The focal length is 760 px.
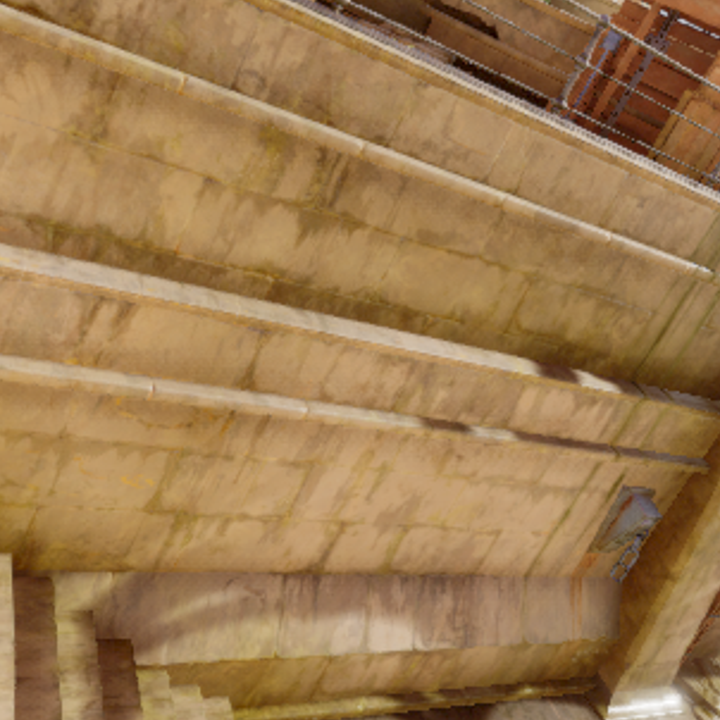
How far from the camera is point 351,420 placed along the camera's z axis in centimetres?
645

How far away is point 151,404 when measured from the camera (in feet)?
18.8

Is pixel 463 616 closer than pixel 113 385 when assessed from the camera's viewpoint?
No

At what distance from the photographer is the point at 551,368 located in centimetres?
746

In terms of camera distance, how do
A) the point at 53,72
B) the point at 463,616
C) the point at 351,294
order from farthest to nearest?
the point at 463,616, the point at 351,294, the point at 53,72

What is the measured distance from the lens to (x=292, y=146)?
16.9 feet

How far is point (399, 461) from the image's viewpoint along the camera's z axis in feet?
23.6

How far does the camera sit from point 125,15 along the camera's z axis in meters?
4.23

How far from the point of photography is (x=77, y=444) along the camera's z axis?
5.71 meters

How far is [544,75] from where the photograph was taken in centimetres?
926

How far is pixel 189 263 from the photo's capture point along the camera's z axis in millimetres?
5394

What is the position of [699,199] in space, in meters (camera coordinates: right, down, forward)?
(3.22, -1.54, 7.01)

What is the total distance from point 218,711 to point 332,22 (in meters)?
5.82

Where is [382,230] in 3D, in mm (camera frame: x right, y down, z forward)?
(180, -1038, 5861)

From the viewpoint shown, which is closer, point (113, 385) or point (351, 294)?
point (113, 385)

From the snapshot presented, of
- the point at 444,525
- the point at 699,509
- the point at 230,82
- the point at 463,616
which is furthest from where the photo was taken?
the point at 699,509

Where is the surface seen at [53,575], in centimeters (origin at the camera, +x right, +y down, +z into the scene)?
(-235, 158, 633)

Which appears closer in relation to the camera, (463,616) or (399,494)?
(399,494)

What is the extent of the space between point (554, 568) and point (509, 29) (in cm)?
655

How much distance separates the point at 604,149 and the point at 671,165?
2.47 metres

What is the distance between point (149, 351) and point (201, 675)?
314 cm

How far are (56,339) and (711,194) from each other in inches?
233

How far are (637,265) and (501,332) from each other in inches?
59.9
